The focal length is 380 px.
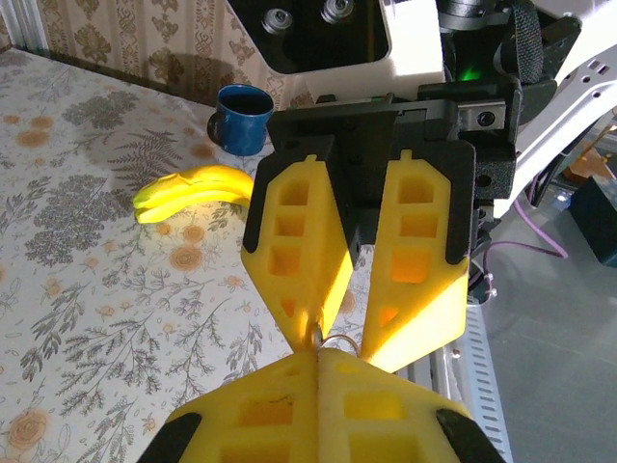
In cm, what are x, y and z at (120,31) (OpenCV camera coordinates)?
(-35.4, -37.0, 68.5)

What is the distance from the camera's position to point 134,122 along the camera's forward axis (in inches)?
24.41

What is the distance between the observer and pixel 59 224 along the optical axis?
45.8cm

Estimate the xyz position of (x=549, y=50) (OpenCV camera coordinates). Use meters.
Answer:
(0.144, -0.110, 0.225)

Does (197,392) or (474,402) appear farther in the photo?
(474,402)

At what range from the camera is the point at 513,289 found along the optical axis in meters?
0.577

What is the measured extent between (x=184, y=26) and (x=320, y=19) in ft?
2.197

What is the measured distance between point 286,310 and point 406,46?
92mm

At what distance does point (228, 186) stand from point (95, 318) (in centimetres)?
22.2

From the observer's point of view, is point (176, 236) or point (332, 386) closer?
point (332, 386)

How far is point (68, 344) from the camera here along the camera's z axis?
369 millimetres

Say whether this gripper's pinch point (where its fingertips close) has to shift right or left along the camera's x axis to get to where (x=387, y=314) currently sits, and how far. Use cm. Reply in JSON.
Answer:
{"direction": "right", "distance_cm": 1.8}

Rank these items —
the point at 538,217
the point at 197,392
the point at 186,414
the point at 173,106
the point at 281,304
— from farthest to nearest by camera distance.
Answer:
the point at 538,217, the point at 173,106, the point at 197,392, the point at 281,304, the point at 186,414

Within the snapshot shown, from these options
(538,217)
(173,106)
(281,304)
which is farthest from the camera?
(538,217)

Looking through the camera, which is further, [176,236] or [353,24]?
[176,236]

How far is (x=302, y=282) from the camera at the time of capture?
0.111m

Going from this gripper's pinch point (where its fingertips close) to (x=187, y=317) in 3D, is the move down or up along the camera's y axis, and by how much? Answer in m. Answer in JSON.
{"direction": "down", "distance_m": 0.061}

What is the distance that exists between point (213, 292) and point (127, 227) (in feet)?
0.479

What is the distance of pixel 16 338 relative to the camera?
0.362 metres

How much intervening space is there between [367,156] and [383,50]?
39 millimetres

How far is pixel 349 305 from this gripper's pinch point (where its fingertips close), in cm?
39.8

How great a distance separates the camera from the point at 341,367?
8.1cm

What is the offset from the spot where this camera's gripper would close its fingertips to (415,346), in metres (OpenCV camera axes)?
(0.027, -0.002, 0.011)

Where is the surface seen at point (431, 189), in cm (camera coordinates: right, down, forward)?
(3.5, -1.3, 11.1)

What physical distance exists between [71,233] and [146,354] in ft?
0.614

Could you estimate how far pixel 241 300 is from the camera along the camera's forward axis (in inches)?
17.73

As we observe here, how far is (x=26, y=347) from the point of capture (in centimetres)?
35.9
